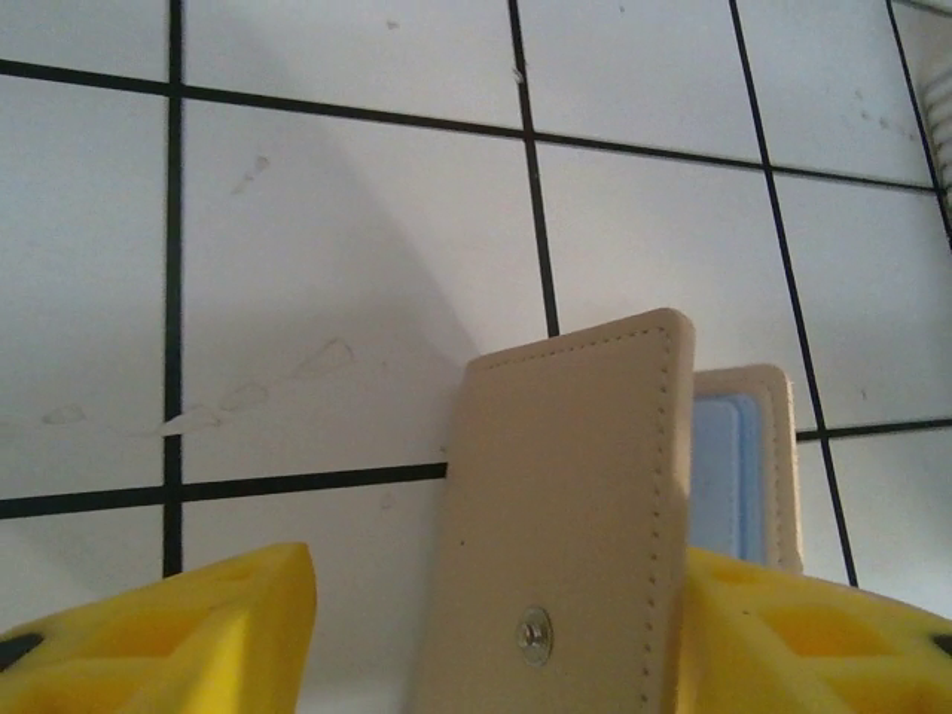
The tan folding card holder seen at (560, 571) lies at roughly 10 centimetres from the camera.
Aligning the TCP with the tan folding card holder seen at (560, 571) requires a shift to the right.
